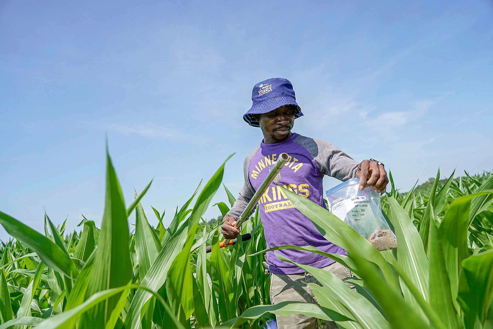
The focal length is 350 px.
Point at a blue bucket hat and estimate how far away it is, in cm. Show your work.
Position in the image: (271, 98)
Endpoints: (243, 115), (292, 88)
Apparent span = sqrt((292 - 243)**2 + (115 - 88)**2) = 56 px
Actual span ~ 29.0 cm
Depth = focal length * actual span / apparent span = 350 * 29.0 / 56 = 181.2 cm
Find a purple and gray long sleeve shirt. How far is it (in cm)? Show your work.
Position in the image: (299, 183)
Endpoints: (286, 273), (298, 134)
Apparent span = sqrt((298 - 286)**2 + (273 - 134)**2) = 140 px
Actual span ~ 67.7 cm
Depth = focal length * actual span / apparent span = 350 * 67.7 / 140 = 169.2 cm
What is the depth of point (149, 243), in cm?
102.2
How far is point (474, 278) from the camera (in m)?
0.721
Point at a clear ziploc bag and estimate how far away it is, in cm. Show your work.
Position in the image: (361, 212)
Endpoints: (336, 185), (394, 248)
Apparent span = sqrt((394 - 336)**2 + (248 - 185)**2) = 86 px
Actual span ~ 27.5 cm
Depth = focal length * actual span / apparent span = 350 * 27.5 / 86 = 111.9 cm
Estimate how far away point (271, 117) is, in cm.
174.1
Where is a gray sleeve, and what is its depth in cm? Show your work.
Position in the image: (244, 190)
Endpoints: (236, 219), (257, 146)
Apparent span = sqrt((257 - 236)**2 + (219 - 146)**2) = 76 px
Actual span ~ 43.0 cm
Depth = focal length * actual span / apparent span = 350 * 43.0 / 76 = 198.0 cm
